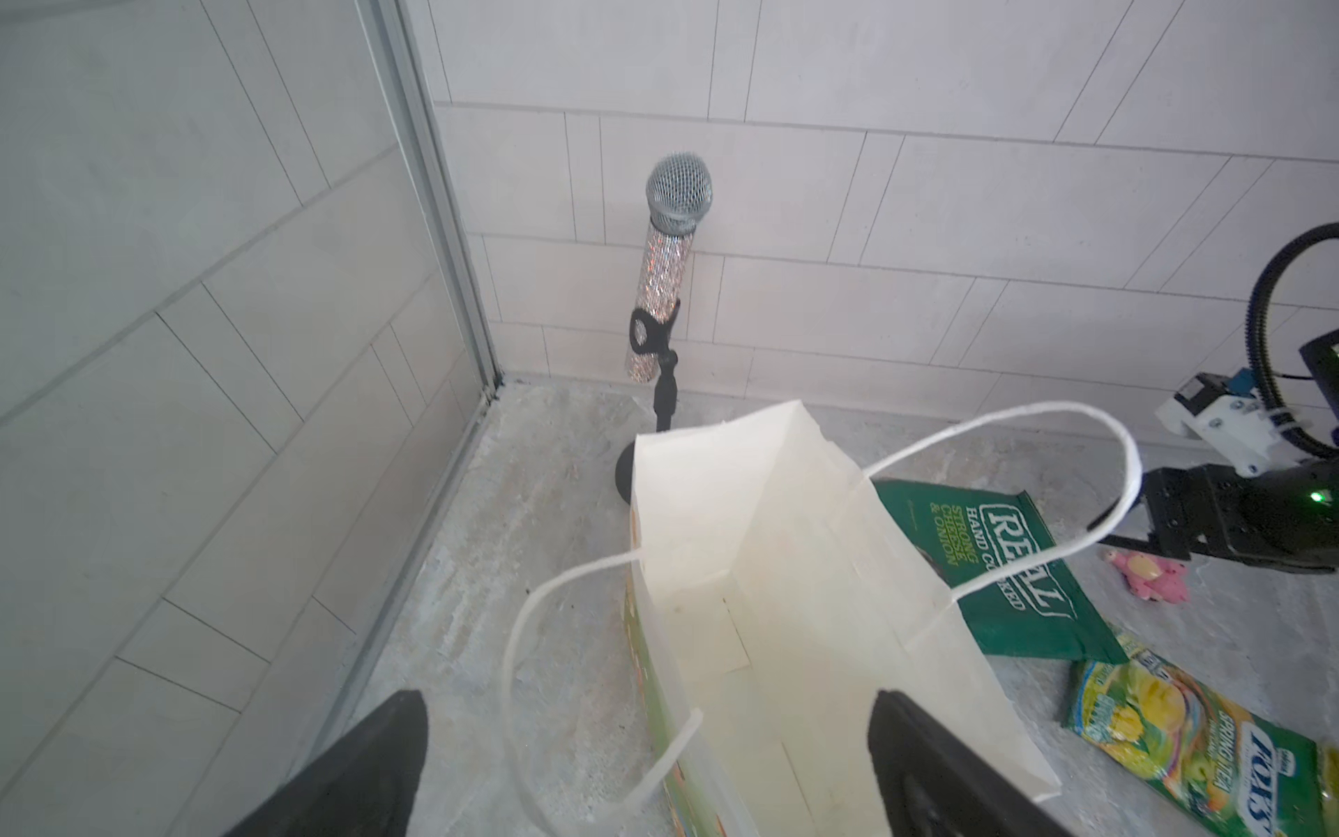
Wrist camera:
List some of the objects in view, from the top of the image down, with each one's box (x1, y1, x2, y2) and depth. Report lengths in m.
microphone: [614, 153, 713, 502]; 0.377 m
green chip bag: [875, 480, 1127, 663]; 0.469 m
pink toy: [1103, 549, 1189, 603]; 0.493 m

